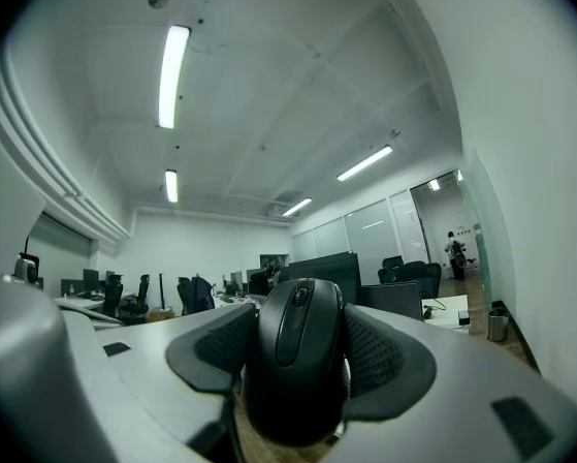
Point (325, 266) appears at a camera distance of 1.05 m.
Point (353, 113) sits 2.53 m from the camera.
Point (405, 205) and point (166, 250) sit about 6.41 m from each other.
